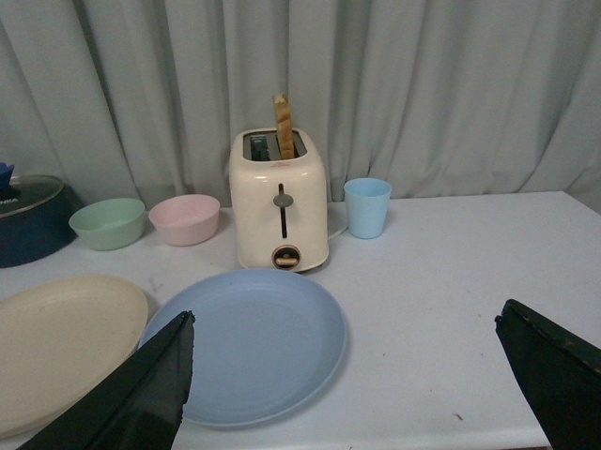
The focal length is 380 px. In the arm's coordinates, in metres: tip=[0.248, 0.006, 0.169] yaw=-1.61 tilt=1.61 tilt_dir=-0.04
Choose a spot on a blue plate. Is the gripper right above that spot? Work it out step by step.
Blue plate: pixel (249, 342)
Where the gripper would land: below the picture
Error right in the picture ≈ -0.076 m
Error up in the picture ≈ 0.244 m
Picture right, in the arm's axes = (cos(yaw), sin(yaw)) = (cos(-1.61), sin(-1.61)) = (-0.039, -0.999)
Picture up, in the arm's axes = (-sin(yaw), cos(yaw)) = (0.999, -0.039)
Move = error right × picture right + error up × picture up = -0.076 × (-0.039, -0.999) + 0.244 × (0.999, -0.039) = (0.247, 0.066) m
Goal = tip + move = (0.248, 0.006) + (0.247, 0.066) = (0.495, 0.072) m
Distance to move = √(0.247² + 0.066²) = 0.256 m
Lined up (within 0.02 m)? 0.256 ≥ 0.02, so no
